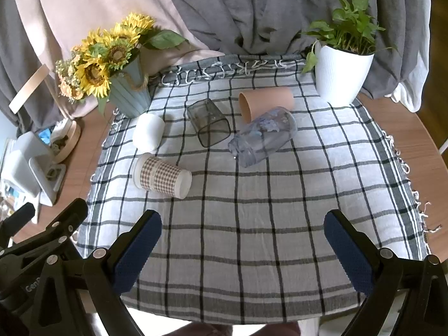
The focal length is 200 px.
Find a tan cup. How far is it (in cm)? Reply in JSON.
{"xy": [256, 102], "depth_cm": 37.6}
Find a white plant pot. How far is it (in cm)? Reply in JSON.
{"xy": [341, 72], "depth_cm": 35.6}
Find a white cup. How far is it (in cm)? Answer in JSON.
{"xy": [147, 135], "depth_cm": 37.9}
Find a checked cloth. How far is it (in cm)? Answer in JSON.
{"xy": [243, 251], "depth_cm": 27.9}
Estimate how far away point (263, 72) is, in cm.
53.1
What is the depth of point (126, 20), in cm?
34.3
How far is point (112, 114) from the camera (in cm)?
54.3
